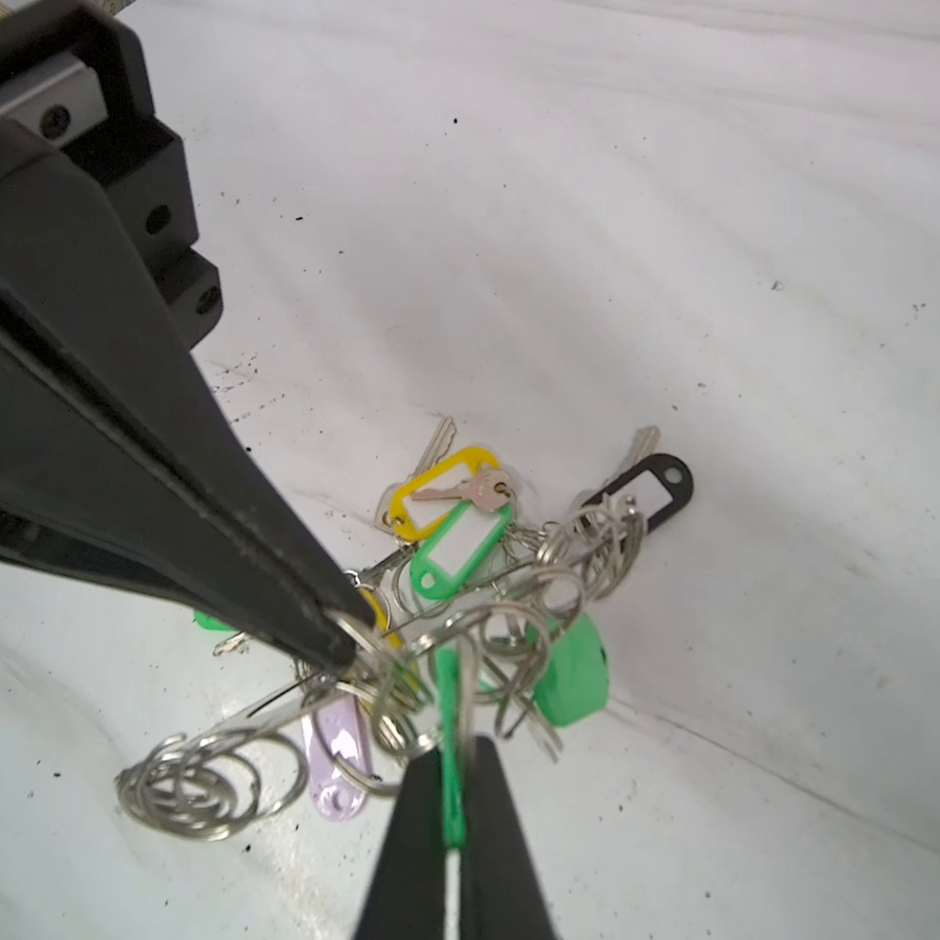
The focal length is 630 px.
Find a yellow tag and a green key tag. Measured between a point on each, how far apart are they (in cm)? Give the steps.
Yellow tag: at (410, 521), depth ≈ 25.8 cm
Green key tag: at (467, 536), depth ≈ 24.7 cm
Gap across the image ≈ 2.3 cm
Depth gap = 25.8 - 24.7 = 1.1 cm
Distance = √(gap across the image² + depth gap²) = √(2.3² + 1.1²) = 2.5 cm
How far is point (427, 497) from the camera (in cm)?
25.9
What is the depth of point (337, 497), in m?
0.272
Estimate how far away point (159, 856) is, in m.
0.231
